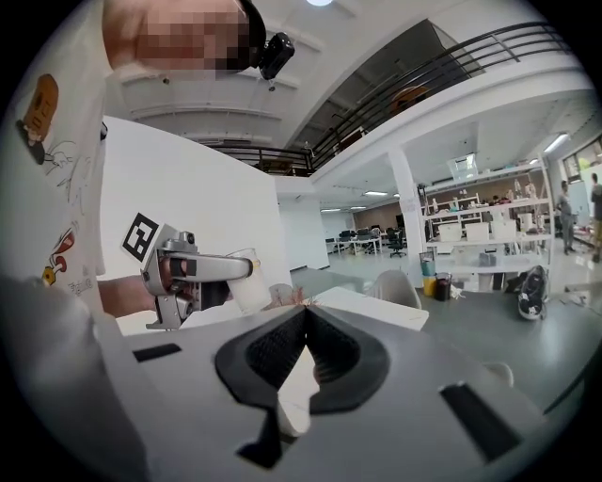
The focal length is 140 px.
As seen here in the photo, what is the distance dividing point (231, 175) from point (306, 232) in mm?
4063

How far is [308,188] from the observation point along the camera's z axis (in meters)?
4.023

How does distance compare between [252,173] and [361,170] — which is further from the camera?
[361,170]

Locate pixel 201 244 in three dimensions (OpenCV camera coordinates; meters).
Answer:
(-0.850, 0.058, 1.047)

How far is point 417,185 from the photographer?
181.5 cm

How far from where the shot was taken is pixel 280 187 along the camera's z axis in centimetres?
367.5

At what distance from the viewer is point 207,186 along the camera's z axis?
114.6 centimetres

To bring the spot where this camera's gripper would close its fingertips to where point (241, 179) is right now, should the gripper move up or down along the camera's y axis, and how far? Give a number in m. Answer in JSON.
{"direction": "up", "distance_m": 0.712}

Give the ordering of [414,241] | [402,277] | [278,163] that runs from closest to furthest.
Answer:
[402,277], [414,241], [278,163]

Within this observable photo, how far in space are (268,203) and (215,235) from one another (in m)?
0.806

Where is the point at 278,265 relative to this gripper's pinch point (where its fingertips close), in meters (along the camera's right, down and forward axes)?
(-0.285, 0.296, 1.598)

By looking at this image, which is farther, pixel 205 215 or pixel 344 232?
pixel 344 232

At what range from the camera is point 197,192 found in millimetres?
1061

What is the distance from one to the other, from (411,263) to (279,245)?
2125 mm

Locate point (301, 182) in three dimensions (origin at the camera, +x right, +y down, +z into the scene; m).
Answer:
(-0.037, -1.589, 3.918)

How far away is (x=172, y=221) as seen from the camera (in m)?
0.878

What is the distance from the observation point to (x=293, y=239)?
16.747 ft

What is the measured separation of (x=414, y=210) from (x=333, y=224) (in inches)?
204.27

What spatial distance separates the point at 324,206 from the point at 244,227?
5437 mm

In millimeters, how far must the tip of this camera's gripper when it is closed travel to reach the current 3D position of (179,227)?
1270

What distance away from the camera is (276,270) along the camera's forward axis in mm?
1652

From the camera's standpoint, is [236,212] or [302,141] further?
[302,141]

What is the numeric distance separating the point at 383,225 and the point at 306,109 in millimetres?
6061

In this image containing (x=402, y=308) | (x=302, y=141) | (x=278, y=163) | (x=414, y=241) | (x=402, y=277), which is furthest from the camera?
(x=302, y=141)

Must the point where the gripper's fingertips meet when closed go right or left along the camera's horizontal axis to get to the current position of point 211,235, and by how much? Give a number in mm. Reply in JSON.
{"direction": "left", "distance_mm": 800}

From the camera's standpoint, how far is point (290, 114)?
13.962 feet

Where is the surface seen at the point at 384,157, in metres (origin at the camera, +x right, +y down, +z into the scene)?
(1.523, -1.492, 2.238)
